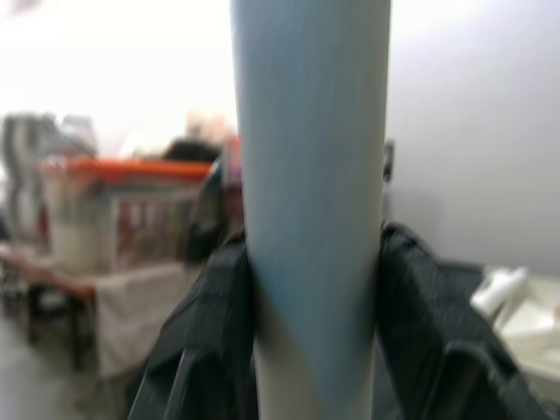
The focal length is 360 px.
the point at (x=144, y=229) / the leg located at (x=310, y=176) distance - 931 millimeters.
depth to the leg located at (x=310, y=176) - 72 millimeters.
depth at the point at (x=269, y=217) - 77 millimeters.
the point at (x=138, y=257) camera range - 923 millimeters.
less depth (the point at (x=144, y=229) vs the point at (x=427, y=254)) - The point at (x=427, y=254).
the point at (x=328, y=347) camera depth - 80 millimeters.
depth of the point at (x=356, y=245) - 77 millimeters.
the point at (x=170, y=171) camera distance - 961 millimeters.
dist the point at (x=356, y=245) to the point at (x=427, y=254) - 17 millimeters.
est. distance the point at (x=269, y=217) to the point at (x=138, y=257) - 930 millimeters.
